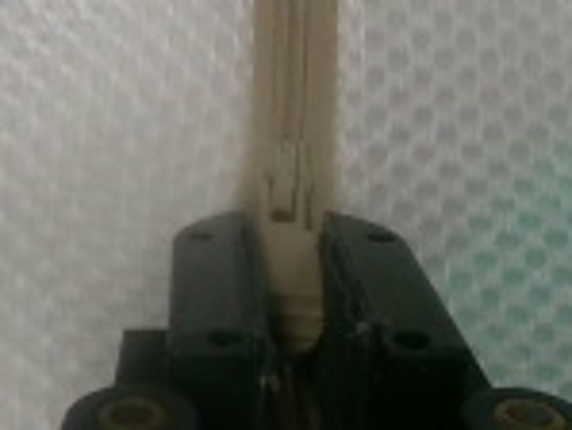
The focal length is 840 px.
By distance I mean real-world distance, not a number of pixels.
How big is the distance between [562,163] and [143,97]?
6.0 cm

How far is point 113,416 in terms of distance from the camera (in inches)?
2.72

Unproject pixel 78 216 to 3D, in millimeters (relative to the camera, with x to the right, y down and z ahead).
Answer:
(-29, 0, 114)

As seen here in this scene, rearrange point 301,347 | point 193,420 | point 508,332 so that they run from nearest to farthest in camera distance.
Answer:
point 193,420 < point 301,347 < point 508,332

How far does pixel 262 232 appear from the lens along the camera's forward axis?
0.320ft

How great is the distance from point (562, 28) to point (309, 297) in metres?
0.062

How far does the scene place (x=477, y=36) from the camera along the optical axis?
12.4cm

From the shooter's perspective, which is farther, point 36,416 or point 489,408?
point 36,416

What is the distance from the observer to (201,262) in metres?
0.088

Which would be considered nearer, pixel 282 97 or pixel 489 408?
pixel 489 408

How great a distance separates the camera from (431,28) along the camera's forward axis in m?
0.123

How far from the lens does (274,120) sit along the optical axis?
10.0 centimetres

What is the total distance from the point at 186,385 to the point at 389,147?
4.9cm

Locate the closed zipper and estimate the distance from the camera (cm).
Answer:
[297, 1], 10.3 cm

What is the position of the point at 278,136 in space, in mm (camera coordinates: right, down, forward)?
(-1, -9, 100)

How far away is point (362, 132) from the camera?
10.3cm

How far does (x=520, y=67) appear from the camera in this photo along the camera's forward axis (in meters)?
0.124

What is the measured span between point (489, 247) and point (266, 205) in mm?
37
